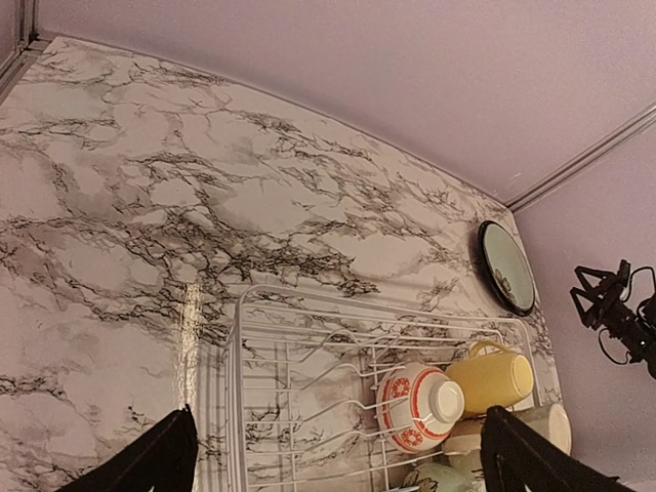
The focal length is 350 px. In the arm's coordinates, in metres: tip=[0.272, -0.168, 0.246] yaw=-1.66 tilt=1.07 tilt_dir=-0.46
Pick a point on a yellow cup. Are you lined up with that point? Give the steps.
Yellow cup: pixel (497, 378)
Going straight down, the gripper lands at: (191, 426)
Gap right in the image ≈ 0.309 m
Gap up in the image ≈ 0.052 m
Image right, in the arm's axes = (cos(yaw), sin(yaw)) = (cos(-1.66), sin(-1.66)) = (-0.089, -0.996)
Image up, in the arm's axes = (-sin(yaw), cos(yaw)) = (0.996, -0.089)
Move = gap right * image right + gap up * image up = 0.309 * (-0.089, -0.996) + 0.052 * (0.996, -0.089) = (0.024, -0.312) m
Goal = tip + move = (0.272, -0.168) + (0.024, -0.312) = (0.296, -0.480) m
Distance to move = sqrt(0.024^2 + (-0.312)^2) = 0.313 m
Lined up (within 0.02 m)? 0.313 >= 0.02, so no
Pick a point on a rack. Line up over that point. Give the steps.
Rack: pixel (309, 356)
Going straight down, the gripper lands at: (191, 426)
Gap right in the image ≈ 0.120 m
Gap up in the image ≈ 0.088 m
Image right, in the arm's axes = (cos(yaw), sin(yaw)) = (cos(-1.66), sin(-1.66)) = (-0.089, -0.996)
Image up, in the arm's axes = (-sin(yaw), cos(yaw)) = (0.996, -0.089)
Move = gap right * image right + gap up * image up = 0.120 * (-0.089, -0.996) + 0.088 * (0.996, -0.089) = (0.077, -0.127) m
Goal = tip + move = (0.272, -0.168) + (0.077, -0.127) = (0.349, -0.295) m
Distance to move = sqrt(0.077^2 + (-0.127)^2) = 0.149 m
Lined up to begin with (within 0.02 m)? 0.149 >= 0.02, so no
